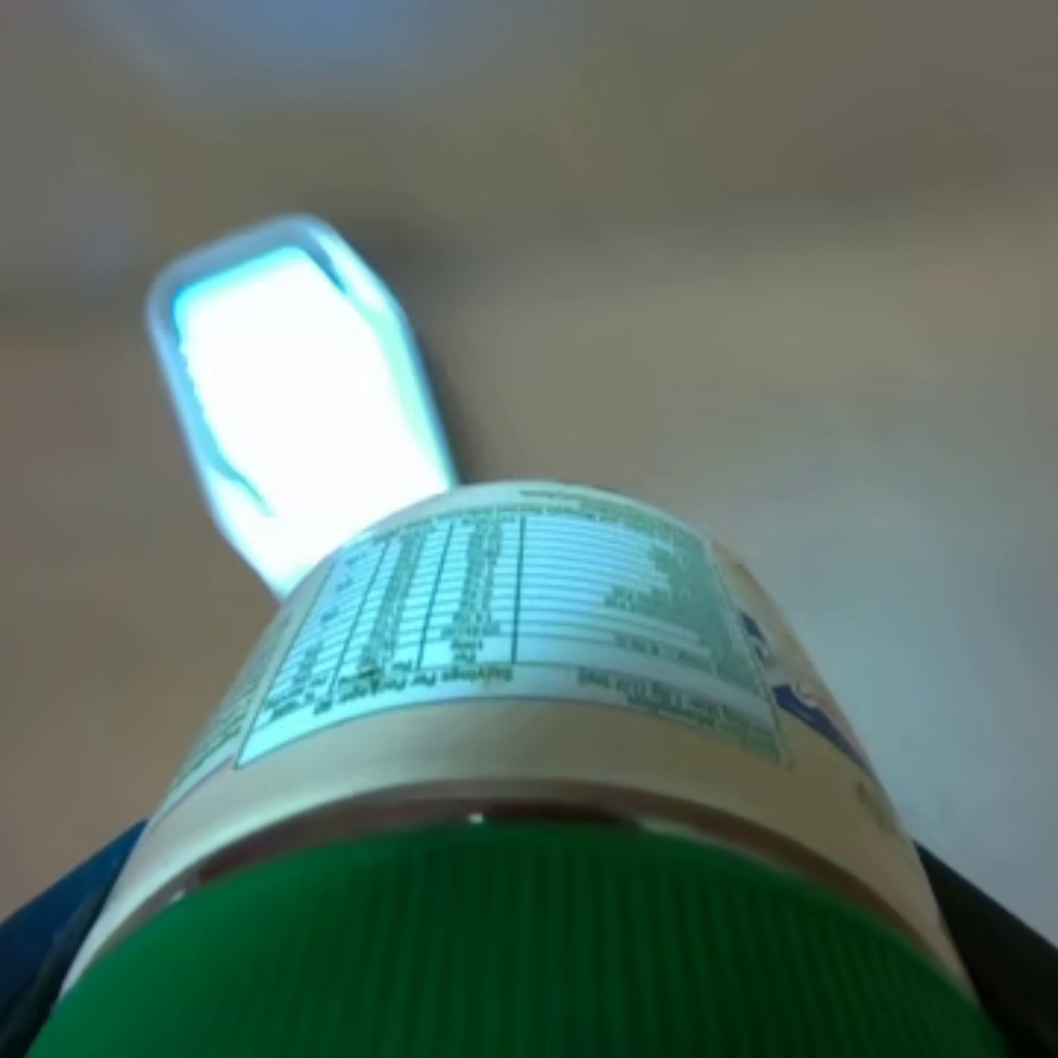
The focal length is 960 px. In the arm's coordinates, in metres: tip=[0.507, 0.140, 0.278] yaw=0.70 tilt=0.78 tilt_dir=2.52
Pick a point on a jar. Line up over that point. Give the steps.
Jar: at (512, 662)
Spot straight below the gripper: (530, 875)
Offset right in the image ~ 0.005 m
Offset up in the image ~ 0.017 m
Image right, in the arm's axes = (cos(yaw), sin(yaw)) = (cos(0.70), sin(0.70)) = (0.765, 0.644)
Image up, in the arm's axes = (-sin(yaw), cos(yaw)) = (-0.644, 0.765)
Move = offset right * image right + offset up * image up = 0.005 * (0.765, 0.644) + 0.017 * (-0.644, 0.765) = (-0.007, 0.016) m
New position = tip + move = (0.507, 0.140) + (-0.007, 0.016) = (0.500, 0.156) m
Distance to move = sqrt((-0.007)**2 + 0.016**2) = 0.017 m
Already lined up (within 0.02 m)? 0.017 < 0.02, so yes
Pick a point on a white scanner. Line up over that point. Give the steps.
White scanner: at (298, 371)
Spot straight below the gripper: (530, 875)
Offset right in the image ~ -0.148 m
Offset up in the image ~ 0.181 m
Image right, in the arm's axes = (cos(yaw), sin(yaw)) = (cos(0.70), sin(0.70)) = (0.765, 0.644)
Image up, in the arm's axes = (-sin(yaw), cos(yaw)) = (-0.644, 0.765)
Move = offset right * image right + offset up * image up = -0.148 * (0.765, 0.644) + 0.181 * (-0.644, 0.765) = (-0.230, 0.043) m
New position = tip + move = (0.507, 0.140) + (-0.230, 0.043) = (0.277, 0.183) m
Distance to move = sqrt((-0.230)**2 + 0.043**2) = 0.234 m
Already lined up (within 0.02 m)? 0.234 >= 0.02, so no
